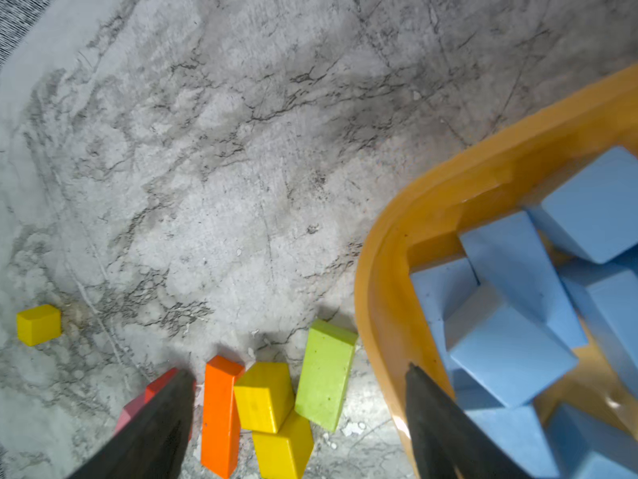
Q1. Where along the depth axis is the blue brick at column 596, row 453, counting from the camera in centimetres? Roughly is fine.
A1. 11

Q2. how far do I still have to push forward to be even with the small yellow cube at column 39, row 321
Answer in centimetres. Roughly is fine.
A2. 17

Q3. Would you say the blue block at column 506, row 252 is less than 4 centimetres from the gripper's fingertips?
A3. No

Q4. Tell me the up/down offset of the blue brick at column 596, row 453 relative to the end effector's line of sight in the wrist image. Answer in centimetres. Roughly is fine.
A4. 3 down

Q5. The small yellow cube at column 39, row 321 sideways from the fingers: how far in centimetres? Roughly is fine.
A5. 30 to the left

Q6. Do we move right or left to line up with the blue brick at column 596, row 453?
A6. right

